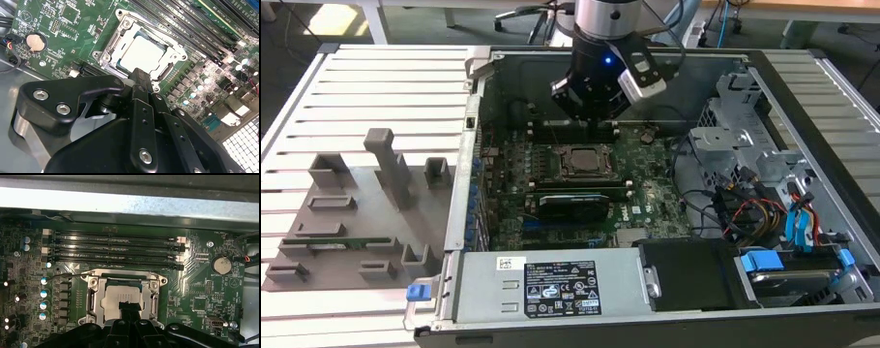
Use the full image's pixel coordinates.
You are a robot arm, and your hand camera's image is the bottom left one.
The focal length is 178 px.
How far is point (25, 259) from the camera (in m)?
0.215
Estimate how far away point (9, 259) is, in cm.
21.5
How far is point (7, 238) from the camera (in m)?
0.215
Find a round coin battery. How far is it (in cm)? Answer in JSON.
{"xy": [222, 264], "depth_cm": 20.6}
